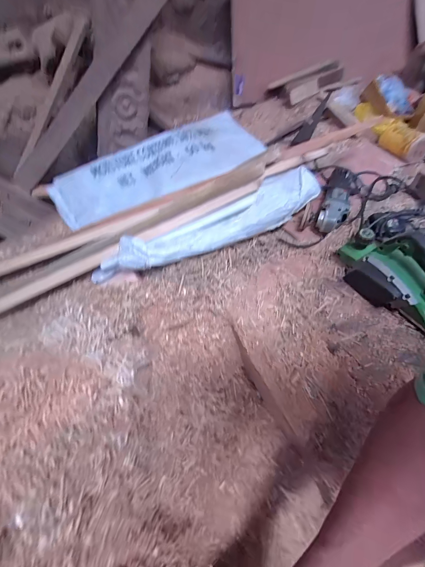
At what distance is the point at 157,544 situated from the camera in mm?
350

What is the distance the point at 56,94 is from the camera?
29.06 inches

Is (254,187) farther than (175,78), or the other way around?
(175,78)

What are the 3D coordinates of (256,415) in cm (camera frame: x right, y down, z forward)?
(9.8, 29.4, 59.0)

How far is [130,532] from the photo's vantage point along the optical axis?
0.36 m

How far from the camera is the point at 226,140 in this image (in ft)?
2.67

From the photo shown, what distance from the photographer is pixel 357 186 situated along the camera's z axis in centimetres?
84.0

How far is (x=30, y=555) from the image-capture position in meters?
0.32

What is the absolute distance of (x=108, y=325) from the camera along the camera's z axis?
47.2 cm

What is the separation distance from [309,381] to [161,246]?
0.41 meters

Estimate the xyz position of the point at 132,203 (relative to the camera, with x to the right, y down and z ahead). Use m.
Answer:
(-0.226, -0.224, 0.739)

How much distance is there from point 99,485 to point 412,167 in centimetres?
126.5

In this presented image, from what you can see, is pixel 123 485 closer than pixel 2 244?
Yes

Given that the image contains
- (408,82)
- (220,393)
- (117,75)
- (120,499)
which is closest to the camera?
(120,499)

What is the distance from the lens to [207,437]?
0.52 m

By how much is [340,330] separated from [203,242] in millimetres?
360

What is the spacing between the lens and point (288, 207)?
0.69 m

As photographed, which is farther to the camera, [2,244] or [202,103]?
[202,103]

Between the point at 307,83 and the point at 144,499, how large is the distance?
135.1 centimetres

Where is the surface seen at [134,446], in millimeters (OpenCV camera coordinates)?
(-127, 263, 430)

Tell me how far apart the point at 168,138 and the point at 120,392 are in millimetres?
692

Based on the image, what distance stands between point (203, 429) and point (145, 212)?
51.3 cm

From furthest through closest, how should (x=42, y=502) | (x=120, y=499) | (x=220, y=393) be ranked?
1. (x=220, y=393)
2. (x=120, y=499)
3. (x=42, y=502)
